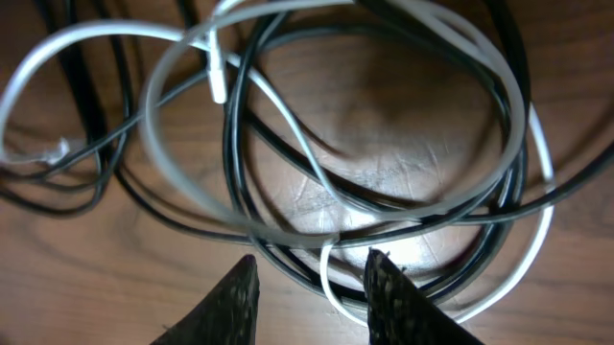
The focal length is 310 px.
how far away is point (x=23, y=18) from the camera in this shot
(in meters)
0.162m.
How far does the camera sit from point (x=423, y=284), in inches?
6.1in.
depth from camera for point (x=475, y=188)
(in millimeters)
129mm.
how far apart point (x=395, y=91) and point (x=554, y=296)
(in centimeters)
11.8cm.
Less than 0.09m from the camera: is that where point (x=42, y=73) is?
No.
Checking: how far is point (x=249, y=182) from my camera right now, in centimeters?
16.1cm.
